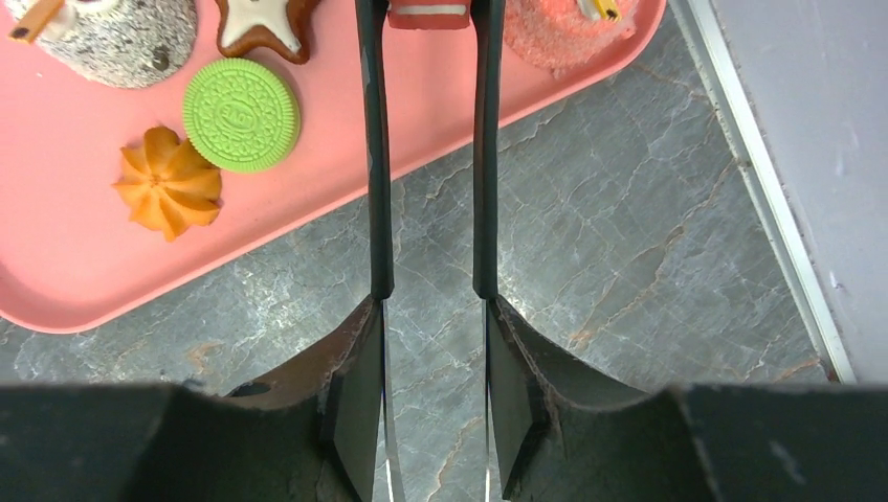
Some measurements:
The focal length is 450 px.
**Compute the norm of the vector from the pink tray at <87, 266> to the small yellow pastry at <168, 188>.
A) 3.5 cm
B) 5.7 cm
C) 9.5 cm**
B

**open gripper how much for the small yellow pastry?
A) 3.6 cm
B) 1.1 cm
C) 2.0 cm
D) 0.6 cm**
A

**Tell me the distance from the viewpoint to the small yellow pastry.
A) 11.6 cm
B) 27.4 cm
C) 17.9 cm**
C

**What's the depth to the pink tray?
A) 79.5 cm
B) 19.5 cm
C) 39.3 cm
D) 9.6 cm**
B

